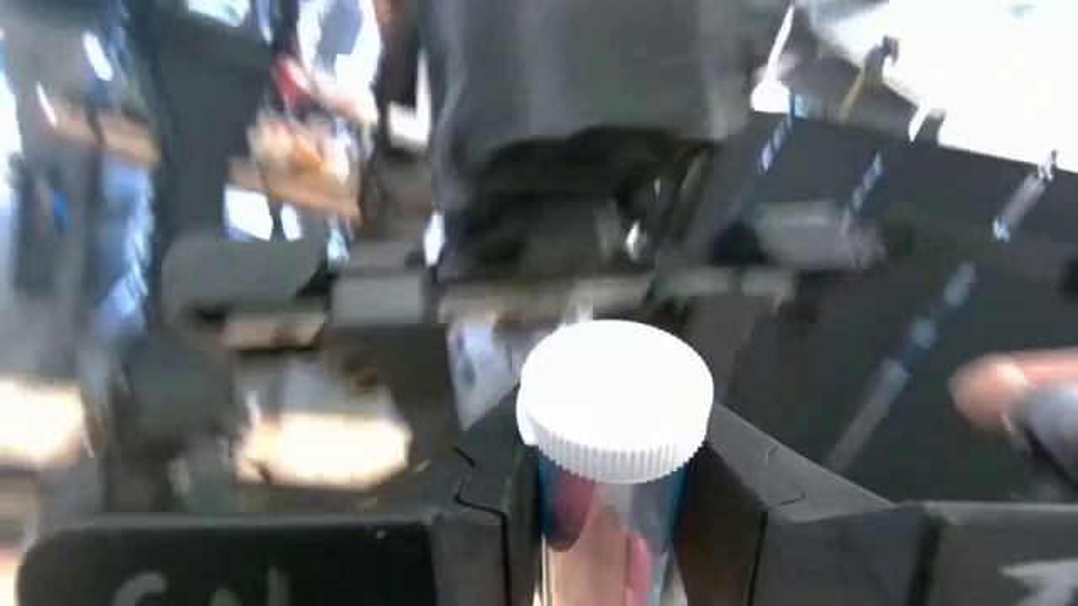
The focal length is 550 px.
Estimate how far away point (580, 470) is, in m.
0.069
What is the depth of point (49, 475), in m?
0.454
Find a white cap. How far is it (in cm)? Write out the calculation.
Location: (615, 394)
Edges: (520, 386), (708, 417)
Size in the image = sqrt((708 - 520)**2 + (417 - 386)**2) = 191 px
Real size ~ 2.5 cm
Depth = focal length * real size / size in the image = 550 * 2.5 / 191 = 7.2 cm
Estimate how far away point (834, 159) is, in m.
2.351
